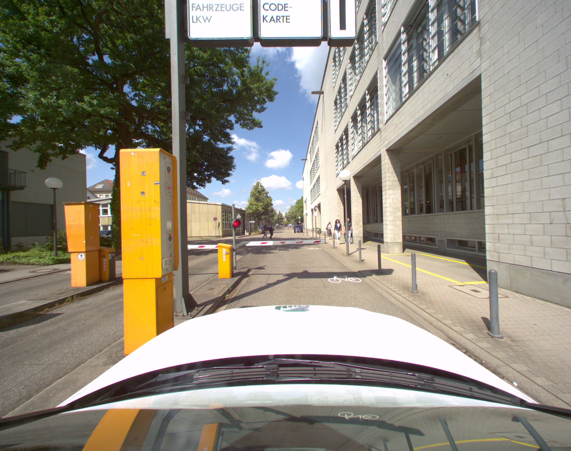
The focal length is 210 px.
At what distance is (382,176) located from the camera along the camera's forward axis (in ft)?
33.4

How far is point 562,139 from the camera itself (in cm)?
347

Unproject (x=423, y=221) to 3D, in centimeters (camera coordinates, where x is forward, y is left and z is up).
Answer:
(1135, -713, 15)

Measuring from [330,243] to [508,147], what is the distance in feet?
41.0

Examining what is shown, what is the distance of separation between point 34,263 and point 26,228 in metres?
8.45

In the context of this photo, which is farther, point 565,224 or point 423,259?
point 423,259

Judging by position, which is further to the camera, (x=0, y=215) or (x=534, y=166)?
(x=0, y=215)

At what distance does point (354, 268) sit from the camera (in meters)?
7.20

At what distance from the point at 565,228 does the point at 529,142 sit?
63.9 inches

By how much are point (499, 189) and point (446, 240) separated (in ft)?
19.9

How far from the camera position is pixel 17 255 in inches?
49.4

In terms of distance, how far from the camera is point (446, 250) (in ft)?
31.8

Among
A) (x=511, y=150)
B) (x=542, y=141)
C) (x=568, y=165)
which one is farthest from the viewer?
(x=511, y=150)

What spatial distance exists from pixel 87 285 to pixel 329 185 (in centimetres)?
2163

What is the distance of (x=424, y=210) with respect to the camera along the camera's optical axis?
11.9 m

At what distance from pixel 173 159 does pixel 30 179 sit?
2008cm

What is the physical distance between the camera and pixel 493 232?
469cm

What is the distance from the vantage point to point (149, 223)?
2384 millimetres

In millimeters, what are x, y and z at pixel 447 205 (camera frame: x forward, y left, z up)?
(11994, -8859, 1025)

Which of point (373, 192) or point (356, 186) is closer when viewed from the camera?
point (356, 186)

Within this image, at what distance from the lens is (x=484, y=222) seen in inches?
192

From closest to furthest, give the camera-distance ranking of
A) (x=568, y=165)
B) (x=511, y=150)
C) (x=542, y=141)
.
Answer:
(x=568, y=165) < (x=542, y=141) < (x=511, y=150)

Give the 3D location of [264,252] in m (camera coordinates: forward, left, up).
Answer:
(11.84, 1.38, -1.53)
